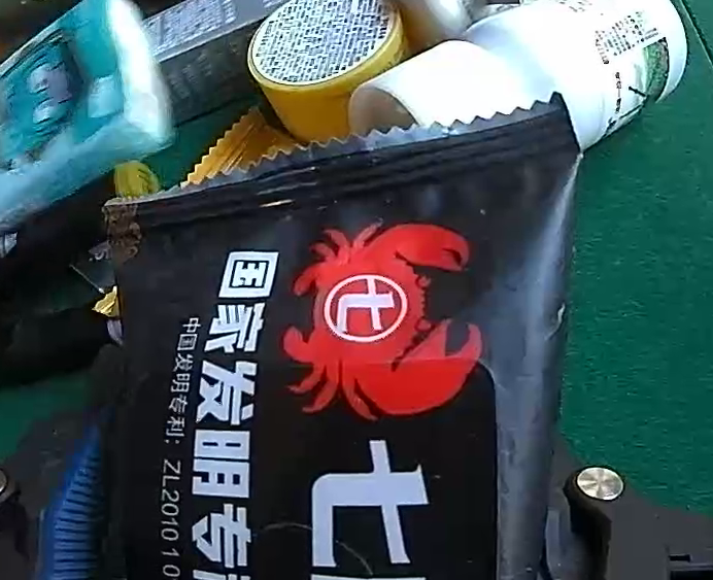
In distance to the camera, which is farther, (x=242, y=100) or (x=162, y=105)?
(x=242, y=100)

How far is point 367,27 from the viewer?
14.2 cm

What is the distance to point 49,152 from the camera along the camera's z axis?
14.7 cm

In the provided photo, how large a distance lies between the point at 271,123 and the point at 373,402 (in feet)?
0.35

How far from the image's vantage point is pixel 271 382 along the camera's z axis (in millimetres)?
78

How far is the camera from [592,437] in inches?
4.67

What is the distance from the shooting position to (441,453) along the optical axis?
7.2cm

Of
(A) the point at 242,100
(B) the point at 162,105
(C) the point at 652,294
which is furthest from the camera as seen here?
(A) the point at 242,100

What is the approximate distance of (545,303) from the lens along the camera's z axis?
2.92 inches

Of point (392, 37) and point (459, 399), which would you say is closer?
point (459, 399)

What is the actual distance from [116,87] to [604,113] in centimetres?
11.4

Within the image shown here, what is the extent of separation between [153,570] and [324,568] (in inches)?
0.95

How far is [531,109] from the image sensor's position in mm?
78

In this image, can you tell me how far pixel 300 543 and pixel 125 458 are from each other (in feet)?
0.09

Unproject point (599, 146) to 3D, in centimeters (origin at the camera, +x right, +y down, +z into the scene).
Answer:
(6.1, -3.4, 14.7)

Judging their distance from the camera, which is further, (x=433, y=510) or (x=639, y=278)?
(x=639, y=278)

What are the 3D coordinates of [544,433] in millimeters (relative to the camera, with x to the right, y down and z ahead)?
(22, 17, 72)

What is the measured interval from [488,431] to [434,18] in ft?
0.33

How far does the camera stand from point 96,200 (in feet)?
0.52

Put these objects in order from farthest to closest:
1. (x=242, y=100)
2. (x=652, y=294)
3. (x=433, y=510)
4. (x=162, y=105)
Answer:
(x=242, y=100)
(x=162, y=105)
(x=652, y=294)
(x=433, y=510)

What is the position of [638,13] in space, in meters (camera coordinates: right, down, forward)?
(0.063, -0.057, 0.118)

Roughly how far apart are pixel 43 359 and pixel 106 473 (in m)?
0.08

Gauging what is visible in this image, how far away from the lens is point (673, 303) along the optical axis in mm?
125
